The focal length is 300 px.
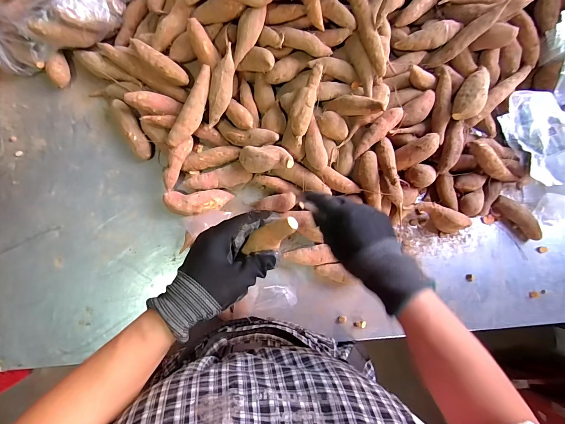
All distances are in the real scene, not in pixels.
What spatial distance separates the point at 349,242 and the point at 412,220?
30.7 cm

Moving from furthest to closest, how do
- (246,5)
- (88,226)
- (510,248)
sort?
(510,248), (88,226), (246,5)

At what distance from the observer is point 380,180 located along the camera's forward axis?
539 mm

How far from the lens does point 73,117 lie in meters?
0.55

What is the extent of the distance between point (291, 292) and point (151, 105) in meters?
0.39

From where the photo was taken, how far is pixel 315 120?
0.53 meters

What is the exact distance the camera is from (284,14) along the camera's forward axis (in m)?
0.50

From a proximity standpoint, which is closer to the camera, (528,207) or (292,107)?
(292,107)

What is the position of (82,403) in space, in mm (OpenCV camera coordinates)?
(-172, 165, 257)

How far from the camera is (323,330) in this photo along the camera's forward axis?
0.55 metres

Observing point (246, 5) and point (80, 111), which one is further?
point (80, 111)

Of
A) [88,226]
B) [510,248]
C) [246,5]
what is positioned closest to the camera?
[246,5]

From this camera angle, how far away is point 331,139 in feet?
1.82

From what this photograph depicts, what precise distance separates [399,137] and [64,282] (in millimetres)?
654

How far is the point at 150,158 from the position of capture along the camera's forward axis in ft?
1.81

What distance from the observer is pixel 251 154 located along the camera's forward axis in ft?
1.64

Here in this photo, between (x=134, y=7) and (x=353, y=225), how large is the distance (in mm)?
554

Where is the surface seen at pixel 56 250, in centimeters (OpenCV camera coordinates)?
(-39.3, 6.8, 52.1)

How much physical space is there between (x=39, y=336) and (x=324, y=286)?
0.50 m

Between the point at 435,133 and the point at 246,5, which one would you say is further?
the point at 435,133

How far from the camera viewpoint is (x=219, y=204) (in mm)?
533

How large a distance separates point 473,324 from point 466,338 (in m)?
0.31

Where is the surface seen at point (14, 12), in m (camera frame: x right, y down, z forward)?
(-0.424, -0.316, 0.475)
